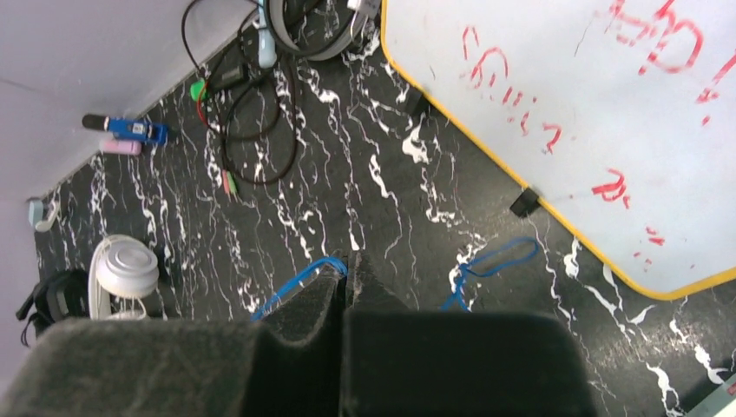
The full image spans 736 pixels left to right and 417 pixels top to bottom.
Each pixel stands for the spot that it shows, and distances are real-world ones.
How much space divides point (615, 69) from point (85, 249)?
0.869 m

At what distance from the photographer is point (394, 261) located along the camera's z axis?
419mm

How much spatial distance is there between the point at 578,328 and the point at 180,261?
547mm

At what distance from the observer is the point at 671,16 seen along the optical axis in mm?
184

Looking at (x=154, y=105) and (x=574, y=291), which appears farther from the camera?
(x=154, y=105)

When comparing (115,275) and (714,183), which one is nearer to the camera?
(714,183)

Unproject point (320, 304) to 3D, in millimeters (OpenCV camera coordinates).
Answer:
(-11, 21, 87)

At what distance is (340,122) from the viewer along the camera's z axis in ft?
1.522

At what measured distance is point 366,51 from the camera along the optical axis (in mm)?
452

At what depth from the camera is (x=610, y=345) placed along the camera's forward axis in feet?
1.053

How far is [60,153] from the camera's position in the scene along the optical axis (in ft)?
2.399

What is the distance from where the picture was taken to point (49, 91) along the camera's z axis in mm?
588

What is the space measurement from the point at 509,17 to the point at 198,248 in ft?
1.675

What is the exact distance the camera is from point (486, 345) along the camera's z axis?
0.105 ft

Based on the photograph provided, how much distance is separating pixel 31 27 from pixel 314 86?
37.7 centimetres

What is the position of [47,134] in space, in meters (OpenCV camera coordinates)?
(-0.581, -0.141, 0.672)

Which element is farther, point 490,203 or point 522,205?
point 490,203

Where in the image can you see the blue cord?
[296, 282]
